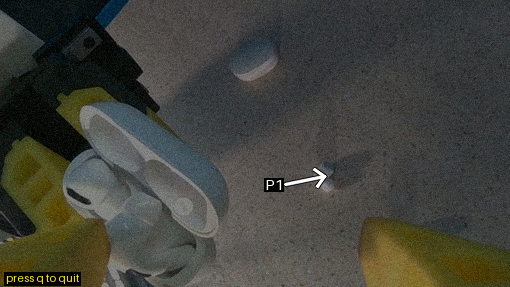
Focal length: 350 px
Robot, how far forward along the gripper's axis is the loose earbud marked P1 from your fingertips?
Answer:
7.7in.
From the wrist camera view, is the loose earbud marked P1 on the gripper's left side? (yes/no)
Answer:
No.
